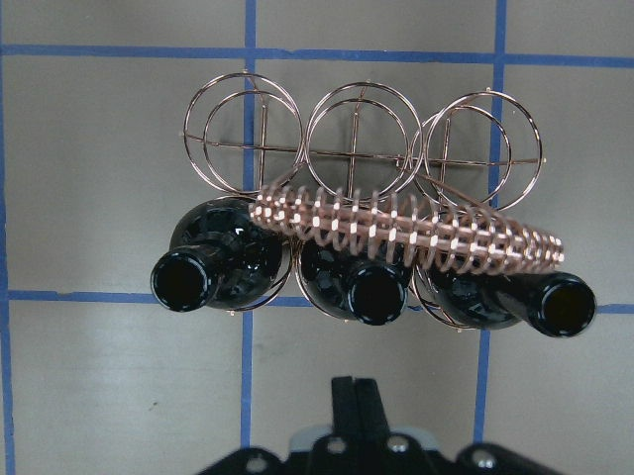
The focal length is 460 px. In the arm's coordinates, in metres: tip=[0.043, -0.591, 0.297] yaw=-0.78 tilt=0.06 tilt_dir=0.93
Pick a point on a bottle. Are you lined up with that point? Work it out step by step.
Bottle: pixel (221, 262)
Going straight down, the gripper lands at: (334, 286)
Gap right in the image ≈ -0.058 m
Gap up in the image ≈ 0.046 m
Image right, in the arm's axes = (cos(yaw), sin(yaw)) = (cos(-0.78), sin(-0.78)) = (0.711, -0.703)
Image up, in the arm's axes = (-sin(yaw), cos(yaw)) = (0.703, 0.711)
Move = gap right * image right + gap up * image up = -0.058 * (0.711, -0.703) + 0.046 * (0.703, 0.711) = (-0.009, 0.073) m
Target = tip + move = (0.043, -0.591) + (-0.009, 0.073) = (0.034, -0.518) m
Length of the move = sqrt((-0.009)^2 + 0.073^2) = 0.074 m
Lined up (within 0.02 m)? 0.074 >= 0.02, so no
